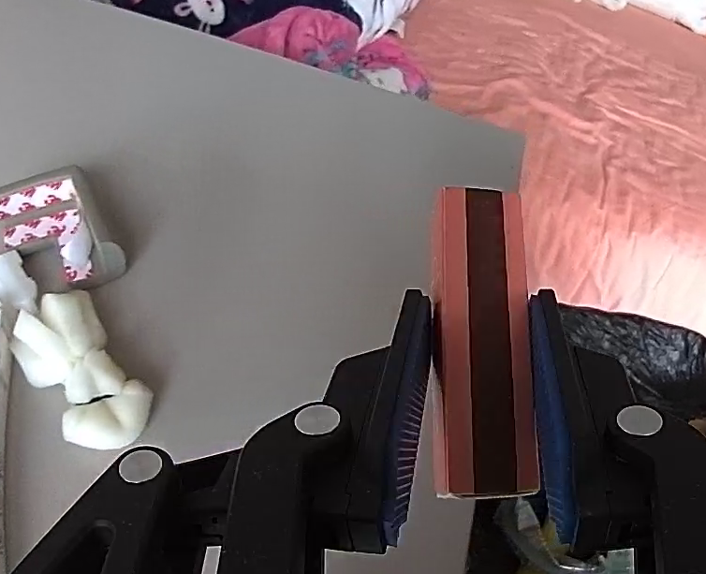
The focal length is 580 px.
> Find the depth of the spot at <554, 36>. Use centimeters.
I'd say 108.0 cm.
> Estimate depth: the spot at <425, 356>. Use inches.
4.4 in.
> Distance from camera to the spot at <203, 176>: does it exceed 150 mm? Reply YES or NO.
YES
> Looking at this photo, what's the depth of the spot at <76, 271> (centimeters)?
26.2 cm, roughly.
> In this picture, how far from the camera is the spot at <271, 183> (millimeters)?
It's roughly 332 mm from the lens.
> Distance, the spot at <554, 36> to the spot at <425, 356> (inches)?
Looks like 46.4 in.
